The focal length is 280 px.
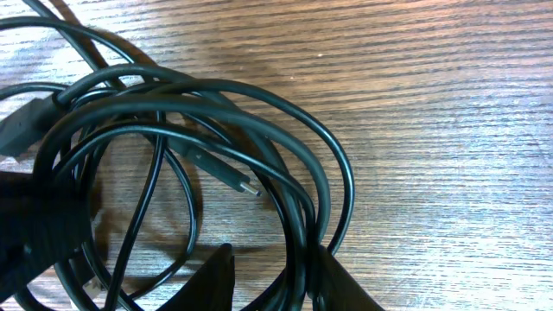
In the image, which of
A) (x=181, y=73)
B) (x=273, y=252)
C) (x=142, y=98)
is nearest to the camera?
(x=142, y=98)

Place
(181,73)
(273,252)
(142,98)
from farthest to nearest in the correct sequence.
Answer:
1. (273,252)
2. (181,73)
3. (142,98)

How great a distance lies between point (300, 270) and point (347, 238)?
1.09 inches

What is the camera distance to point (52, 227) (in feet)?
0.24

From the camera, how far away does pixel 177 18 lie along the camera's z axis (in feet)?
0.34

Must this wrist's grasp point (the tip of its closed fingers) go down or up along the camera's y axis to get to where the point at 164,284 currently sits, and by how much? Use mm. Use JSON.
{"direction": "down", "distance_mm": 24}

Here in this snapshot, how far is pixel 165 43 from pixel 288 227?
0.08 meters

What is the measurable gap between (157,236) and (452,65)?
0.14m

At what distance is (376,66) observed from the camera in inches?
3.99

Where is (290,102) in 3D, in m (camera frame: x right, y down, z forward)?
(0.006, -0.018, 0.098)

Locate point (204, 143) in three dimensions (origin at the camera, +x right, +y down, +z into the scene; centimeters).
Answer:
(-2.1, -0.3, 8.7)

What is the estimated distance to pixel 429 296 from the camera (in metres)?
0.12

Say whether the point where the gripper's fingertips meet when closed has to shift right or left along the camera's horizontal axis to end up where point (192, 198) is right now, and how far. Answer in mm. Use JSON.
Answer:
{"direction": "left", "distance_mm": 33}

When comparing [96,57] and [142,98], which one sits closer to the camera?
[142,98]

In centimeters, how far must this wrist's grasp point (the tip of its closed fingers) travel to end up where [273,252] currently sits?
2.5

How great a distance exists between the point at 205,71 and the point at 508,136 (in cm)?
11.5

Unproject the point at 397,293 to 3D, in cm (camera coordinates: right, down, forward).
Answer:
(5.2, 5.8, 11.6)

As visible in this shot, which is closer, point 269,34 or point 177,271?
point 269,34

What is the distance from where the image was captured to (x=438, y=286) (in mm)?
114

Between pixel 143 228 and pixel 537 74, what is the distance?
0.16 m

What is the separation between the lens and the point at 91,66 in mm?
109

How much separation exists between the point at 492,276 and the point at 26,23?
20.7 centimetres

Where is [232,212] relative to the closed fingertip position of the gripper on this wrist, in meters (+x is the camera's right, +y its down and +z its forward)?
(-0.017, -0.010, 0.022)

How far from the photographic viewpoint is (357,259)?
0.379ft

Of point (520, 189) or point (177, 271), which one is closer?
point (520, 189)

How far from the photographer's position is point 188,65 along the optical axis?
0.11 metres

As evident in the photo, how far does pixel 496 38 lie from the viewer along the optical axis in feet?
0.32
